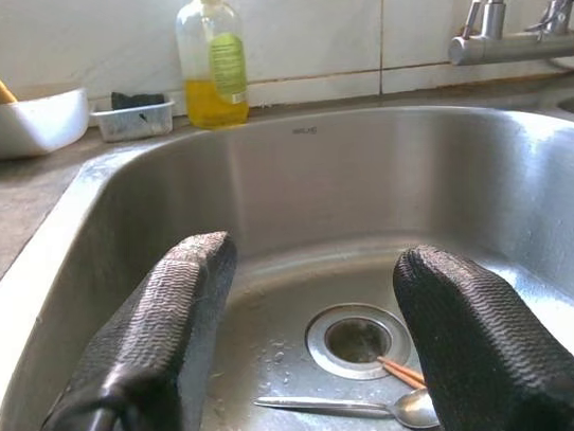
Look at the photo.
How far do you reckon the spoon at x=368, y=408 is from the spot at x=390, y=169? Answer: Best guess: 0.268 meters.
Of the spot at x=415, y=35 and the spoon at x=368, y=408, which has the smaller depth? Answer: Should be the spoon at x=368, y=408.
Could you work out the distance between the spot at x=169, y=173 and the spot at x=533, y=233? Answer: Roughly 0.376 meters.
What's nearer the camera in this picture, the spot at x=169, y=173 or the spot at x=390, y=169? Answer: The spot at x=169, y=173, I think.
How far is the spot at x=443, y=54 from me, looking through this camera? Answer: Somewhere near 0.552 meters.
